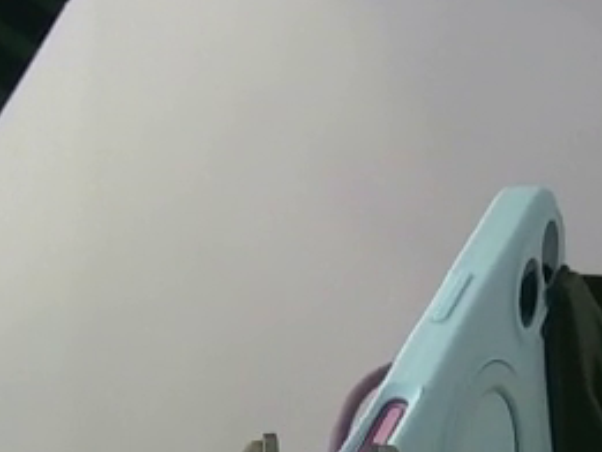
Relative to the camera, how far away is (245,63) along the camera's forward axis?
80.2cm

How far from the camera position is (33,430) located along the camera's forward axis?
0.801 meters

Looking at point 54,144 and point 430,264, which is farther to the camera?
point 54,144

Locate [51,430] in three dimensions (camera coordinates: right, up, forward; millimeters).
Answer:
(-219, -180, 796)

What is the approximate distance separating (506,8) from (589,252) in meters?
0.210

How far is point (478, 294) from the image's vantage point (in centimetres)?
18.3

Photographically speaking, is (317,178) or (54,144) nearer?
(317,178)

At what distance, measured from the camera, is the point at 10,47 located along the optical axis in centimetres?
278.0

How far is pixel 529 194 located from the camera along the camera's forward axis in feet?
0.696

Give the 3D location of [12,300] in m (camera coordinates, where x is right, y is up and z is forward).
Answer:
(-0.257, -0.069, 0.825)

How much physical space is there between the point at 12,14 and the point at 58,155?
80.72 inches

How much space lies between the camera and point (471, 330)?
0.179m

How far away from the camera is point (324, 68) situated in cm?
78.3

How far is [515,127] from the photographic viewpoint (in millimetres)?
732

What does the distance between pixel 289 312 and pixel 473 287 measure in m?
0.576

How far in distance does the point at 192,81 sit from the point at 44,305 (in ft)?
0.773

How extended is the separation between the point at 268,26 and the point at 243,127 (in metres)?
0.089

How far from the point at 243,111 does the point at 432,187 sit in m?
0.177

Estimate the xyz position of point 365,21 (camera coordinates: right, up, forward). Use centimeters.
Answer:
(5.5, 16.7, 78.0)

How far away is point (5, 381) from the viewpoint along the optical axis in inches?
32.08
